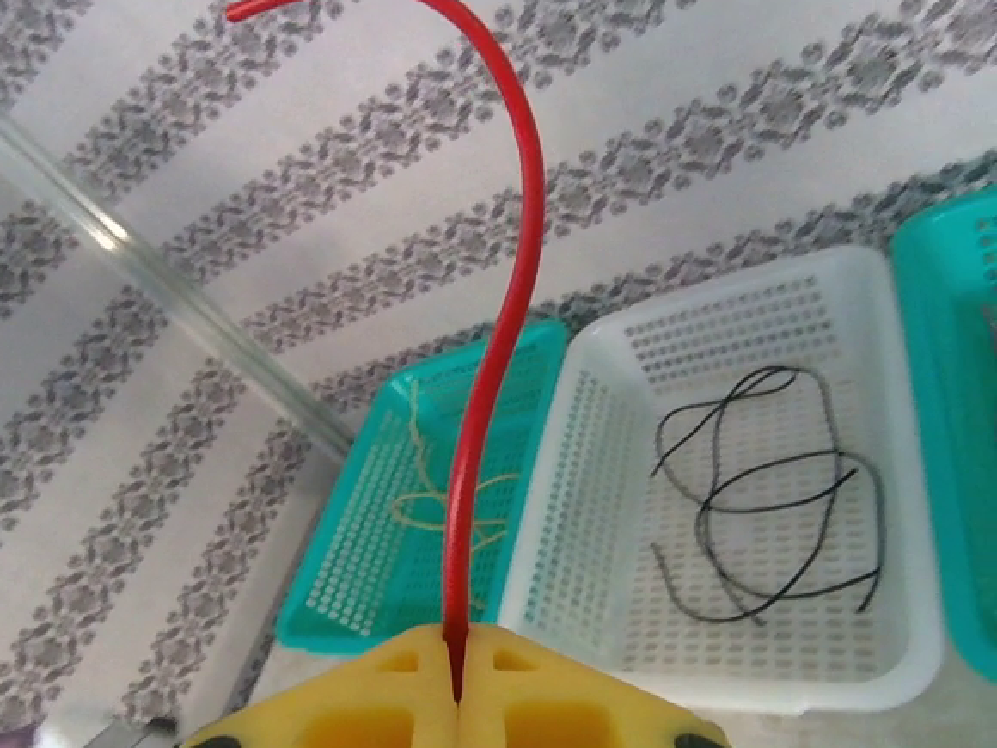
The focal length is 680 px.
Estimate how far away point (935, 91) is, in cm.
46.9
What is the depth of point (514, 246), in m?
0.681
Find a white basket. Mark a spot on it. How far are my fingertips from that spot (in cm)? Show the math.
Where the fingertips would meet: pixel (451, 663), depth ~ 9.3 cm
White basket: pixel (587, 594), depth ~ 53.5 cm
Forward = object depth - fingertip depth = 53.5 - 9.3 = 44.2 cm
Right of the fingertips ~ 11.0 cm
Down from the fingertips ~ 11.2 cm
Straight-line distance = sqrt(forward**2 + right**2 + down**2) = sqrt(44.2**2 + 11.0**2 + 11.2**2) = 46.9 cm
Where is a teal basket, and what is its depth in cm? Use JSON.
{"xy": [946, 250], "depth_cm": 48.4}
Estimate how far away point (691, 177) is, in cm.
57.0
